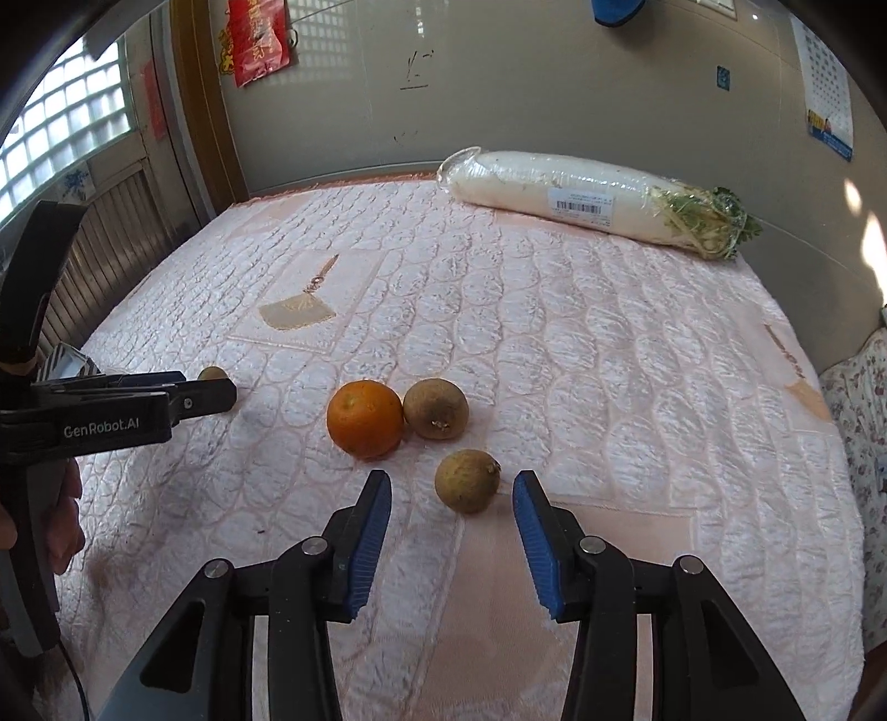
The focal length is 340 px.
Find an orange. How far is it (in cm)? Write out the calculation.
Position in the image: (365, 414)
Edge pixels: (365, 380), (365, 459)
Size in the image = 459 - 380 = 79 px
Actual size ≈ 3.4 cm
Distance from the camera = focal length × actual size / size in the image = 340 × 3.4 / 79 = 14.6 cm
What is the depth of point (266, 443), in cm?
16.0
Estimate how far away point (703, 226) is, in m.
0.213
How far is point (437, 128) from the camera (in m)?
0.487
